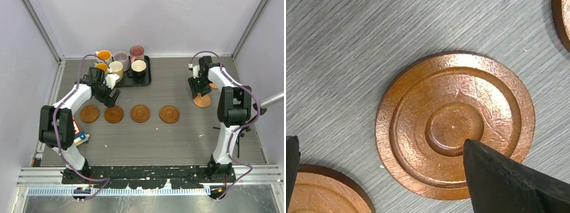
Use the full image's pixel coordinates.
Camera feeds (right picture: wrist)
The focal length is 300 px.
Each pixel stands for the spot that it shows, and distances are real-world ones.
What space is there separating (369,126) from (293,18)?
0.089 meters

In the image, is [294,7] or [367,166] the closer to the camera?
[294,7]

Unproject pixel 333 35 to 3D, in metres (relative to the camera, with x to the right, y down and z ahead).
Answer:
(-0.061, -0.046, 0.189)

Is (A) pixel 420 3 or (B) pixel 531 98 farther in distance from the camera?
(B) pixel 531 98

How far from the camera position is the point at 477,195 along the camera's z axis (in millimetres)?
131

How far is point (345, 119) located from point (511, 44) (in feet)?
0.403

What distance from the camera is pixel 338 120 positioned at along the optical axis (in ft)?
0.683

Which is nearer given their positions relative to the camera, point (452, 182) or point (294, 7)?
point (294, 7)

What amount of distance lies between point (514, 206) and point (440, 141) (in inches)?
4.84

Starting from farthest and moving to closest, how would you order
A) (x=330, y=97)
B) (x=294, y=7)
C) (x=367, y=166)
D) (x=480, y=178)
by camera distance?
(x=367, y=166)
(x=330, y=97)
(x=294, y=7)
(x=480, y=178)

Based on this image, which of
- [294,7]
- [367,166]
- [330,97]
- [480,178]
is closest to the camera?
[480,178]

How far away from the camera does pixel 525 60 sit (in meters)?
0.211

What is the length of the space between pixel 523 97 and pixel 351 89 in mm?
115

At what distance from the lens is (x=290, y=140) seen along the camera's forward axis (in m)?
0.132

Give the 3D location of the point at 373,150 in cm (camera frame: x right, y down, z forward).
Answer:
(-4.1, 3.3, 21.9)

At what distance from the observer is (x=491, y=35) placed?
203 millimetres

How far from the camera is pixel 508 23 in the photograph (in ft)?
0.661

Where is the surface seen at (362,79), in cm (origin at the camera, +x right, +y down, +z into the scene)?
(-4.5, -1.8, 20.1)

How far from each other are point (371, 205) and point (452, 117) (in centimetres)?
9.3

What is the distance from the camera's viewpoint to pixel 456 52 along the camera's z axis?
19.5 centimetres

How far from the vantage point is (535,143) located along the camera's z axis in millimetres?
234

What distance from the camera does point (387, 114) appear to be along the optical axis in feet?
0.659

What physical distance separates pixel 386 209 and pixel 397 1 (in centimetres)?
15.7
